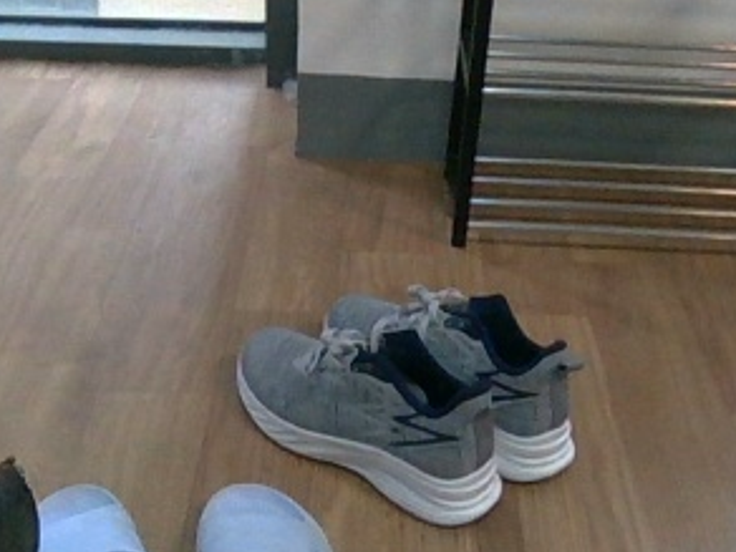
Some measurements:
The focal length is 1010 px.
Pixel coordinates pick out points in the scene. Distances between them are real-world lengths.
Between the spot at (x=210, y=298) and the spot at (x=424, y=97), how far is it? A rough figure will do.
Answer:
About 42 cm, straight-line.
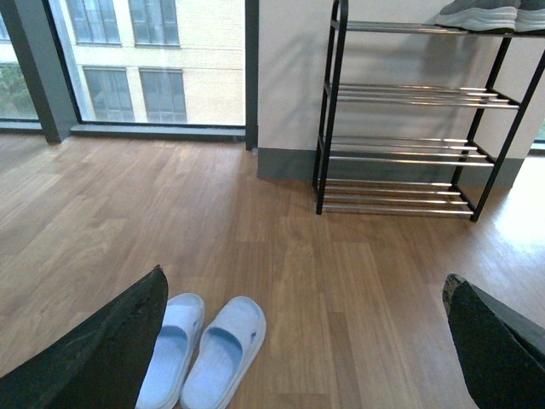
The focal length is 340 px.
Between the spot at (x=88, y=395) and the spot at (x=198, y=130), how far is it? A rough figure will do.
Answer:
About 162 cm, straight-line.
